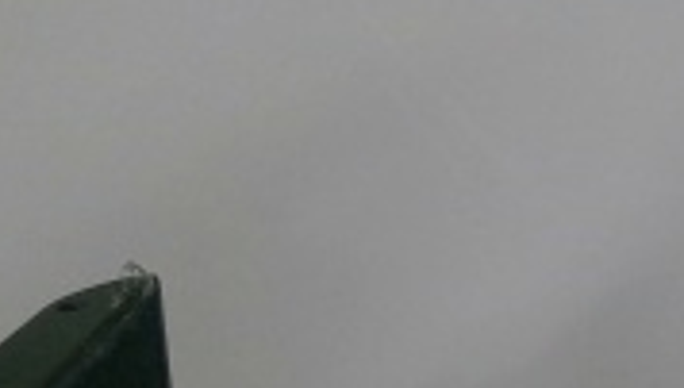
How far from the camera would you say the point at <267, 144> is? (Unit: cm) Leave out the unit.

18.3

Give the depth of the point at <409, 147> relative to the camera. (Unit: cm) Leave out the unit.

17.9

What's the 3D distance the point at <370, 178> to the point at <267, 144>? (Unit: cm) Leave out the unit.

2.5

How far into the scene is the point at <94, 228>, counting from the camera? (Unit: cm) Leave out the unit.

17.5

With the point at <547, 328> as zero, what's the depth of the point at <370, 178>? (Unit: cm) Leave out the unit.

2.5

Give an estimate of the distance between the point at <409, 147> and the point at <94, 228>. (Unit: cm) Leave out the unit.

6.6

